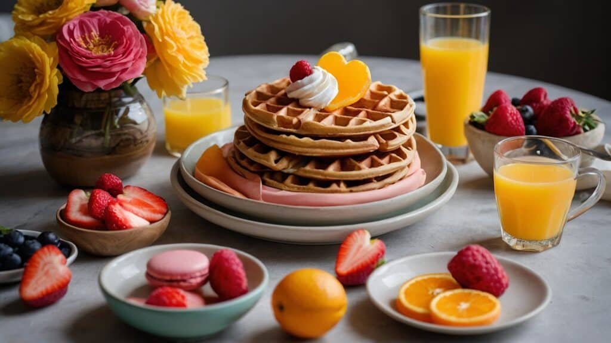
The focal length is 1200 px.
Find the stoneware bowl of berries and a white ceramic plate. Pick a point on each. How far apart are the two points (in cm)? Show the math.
Stoneware bowl of berries: at (183, 288), depth ≈ 95.7 cm
White ceramic plate: at (312, 231), depth ≈ 107.2 cm
Gap in the image plane ≈ 11.1 cm
Depth gap = 107.2 - 95.7 = 11.5 cm
Total distance = √(gap in the image plane² + depth gap²) = √(11.1² + 11.5²) = 16.0 cm
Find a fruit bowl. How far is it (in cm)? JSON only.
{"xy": [170, 317], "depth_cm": 92.0}
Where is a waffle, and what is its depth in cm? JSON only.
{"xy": [320, 164], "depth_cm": 112.8}
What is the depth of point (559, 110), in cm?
125.0
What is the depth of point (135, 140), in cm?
126.3
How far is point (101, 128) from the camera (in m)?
1.24
